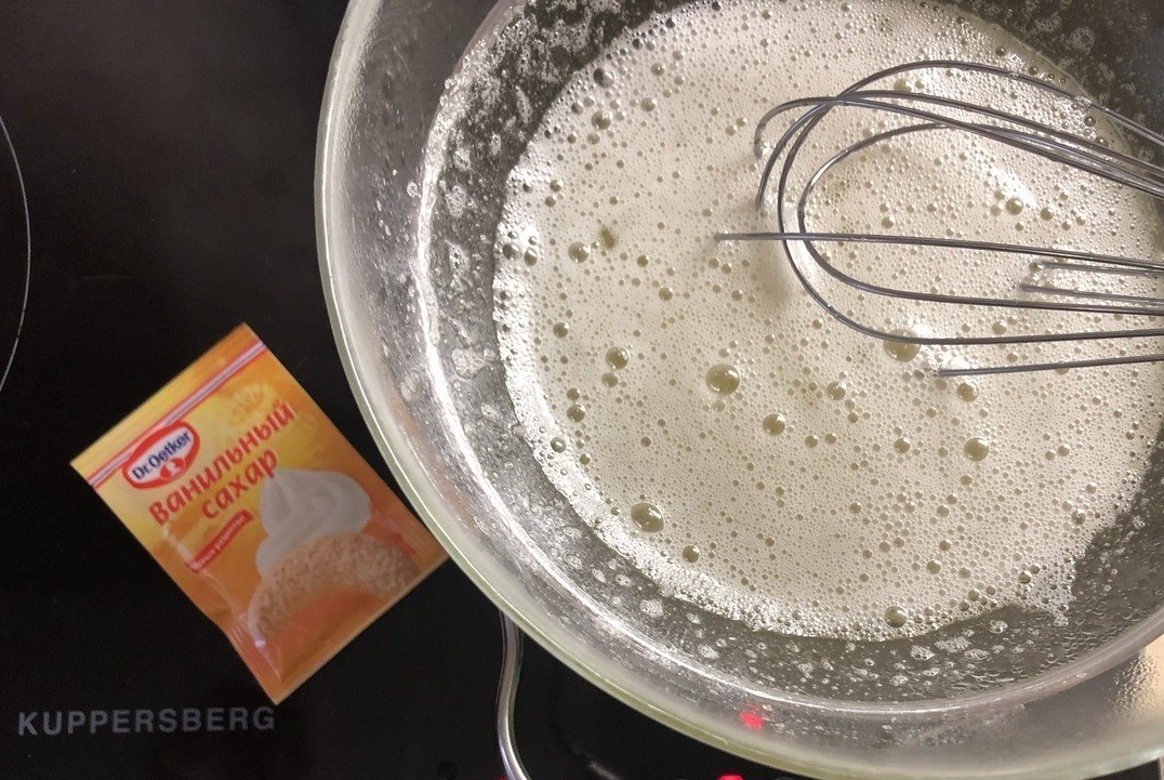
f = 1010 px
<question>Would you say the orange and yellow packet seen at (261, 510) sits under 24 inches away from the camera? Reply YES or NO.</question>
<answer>YES</answer>
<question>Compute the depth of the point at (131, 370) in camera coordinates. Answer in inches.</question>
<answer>13.4 inches</answer>
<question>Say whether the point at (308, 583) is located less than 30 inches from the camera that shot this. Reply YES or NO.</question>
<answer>YES</answer>
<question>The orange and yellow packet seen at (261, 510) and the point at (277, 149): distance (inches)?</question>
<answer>4.9 inches</answer>
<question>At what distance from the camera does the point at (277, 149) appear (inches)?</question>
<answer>13.8 inches</answer>
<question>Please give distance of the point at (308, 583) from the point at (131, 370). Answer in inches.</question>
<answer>3.7 inches</answer>
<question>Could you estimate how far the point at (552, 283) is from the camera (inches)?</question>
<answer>13.2 inches</answer>
